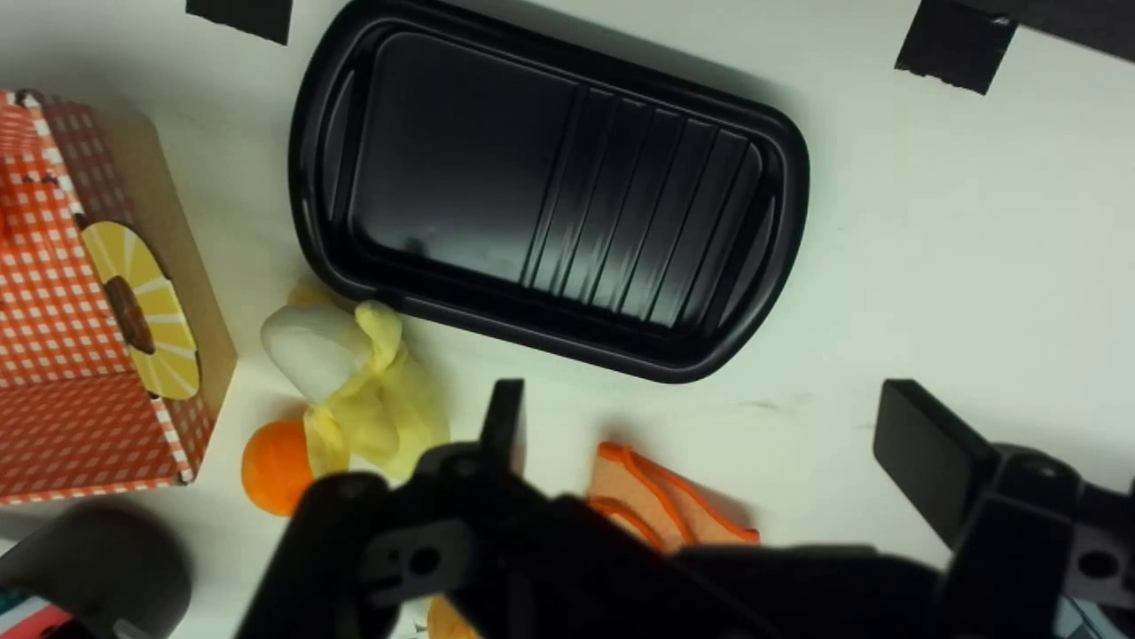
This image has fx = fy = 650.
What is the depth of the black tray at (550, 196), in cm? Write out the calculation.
Real size: about 26.0 cm
Edges: (293, 122), (792, 260)
Size in the image = sqrt((792 - 293)^2 + (260 - 122)^2) = 518 px
Distance from the camera = focal length * real size / size in the image = 650 * 26.0 / 518 = 32.6 cm
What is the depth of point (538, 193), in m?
0.34
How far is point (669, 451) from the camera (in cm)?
41.3
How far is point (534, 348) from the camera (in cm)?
38.5
